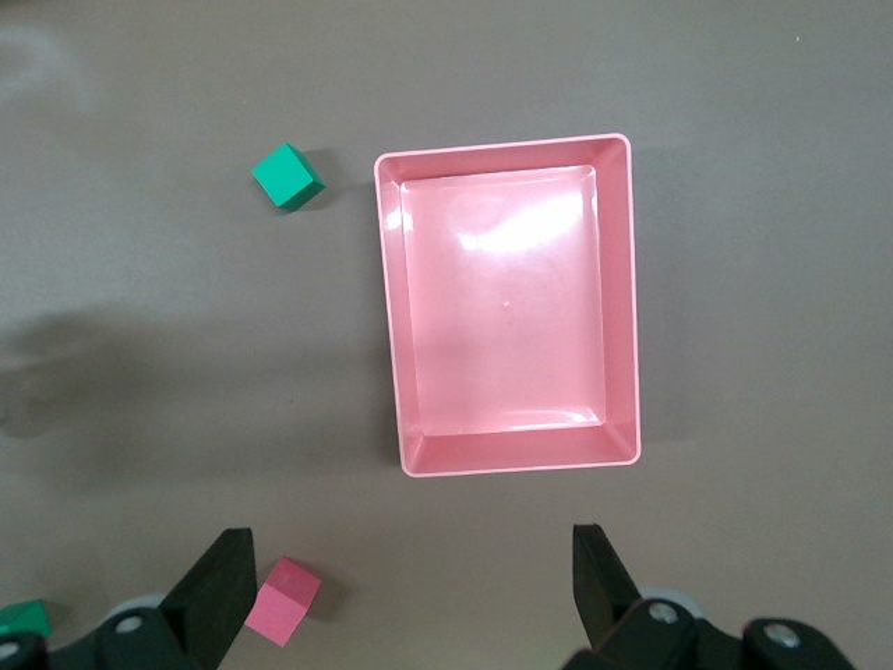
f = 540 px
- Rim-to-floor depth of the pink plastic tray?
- roughly 0.090 metres
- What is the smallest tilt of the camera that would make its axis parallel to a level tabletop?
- roughly 81 degrees
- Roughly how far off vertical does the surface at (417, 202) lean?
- roughly 89 degrees
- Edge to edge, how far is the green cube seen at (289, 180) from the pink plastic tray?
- roughly 0.073 metres
